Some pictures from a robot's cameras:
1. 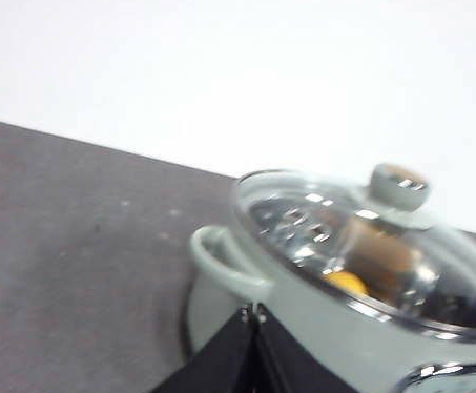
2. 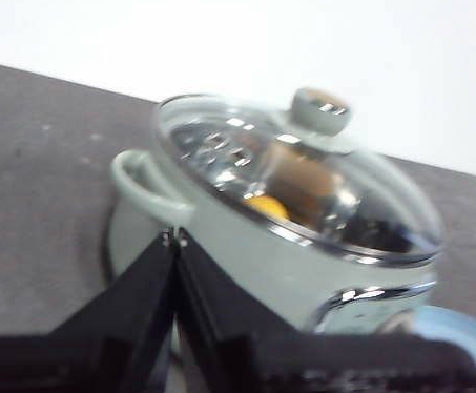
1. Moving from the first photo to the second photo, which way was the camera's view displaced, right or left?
Right
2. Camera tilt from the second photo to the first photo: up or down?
Up
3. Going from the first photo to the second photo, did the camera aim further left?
No
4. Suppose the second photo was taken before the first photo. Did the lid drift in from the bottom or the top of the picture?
The top
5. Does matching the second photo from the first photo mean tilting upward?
No
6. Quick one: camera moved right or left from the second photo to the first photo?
Left
